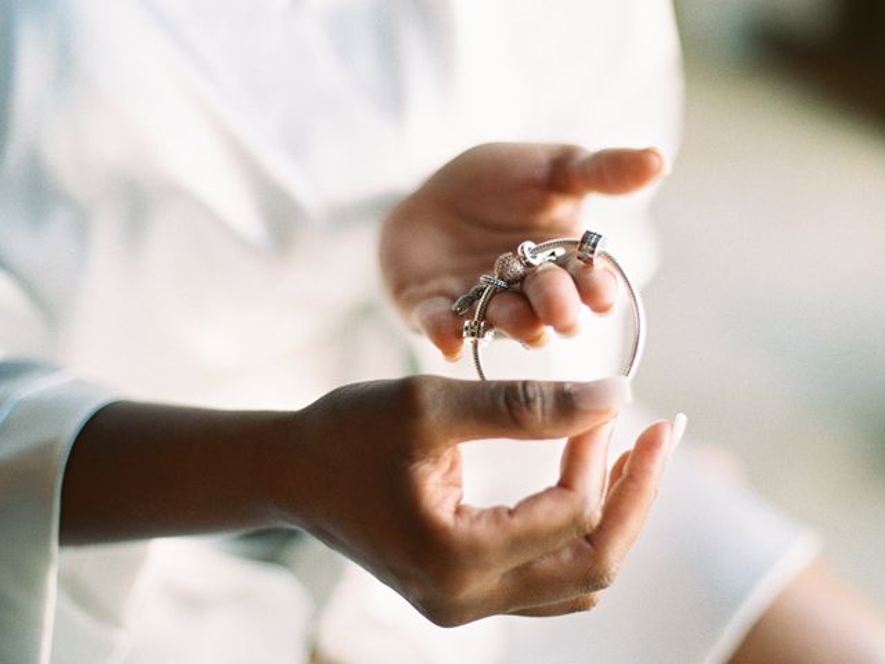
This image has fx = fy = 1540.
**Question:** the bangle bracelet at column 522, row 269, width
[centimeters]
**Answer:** about 6.3 centimeters

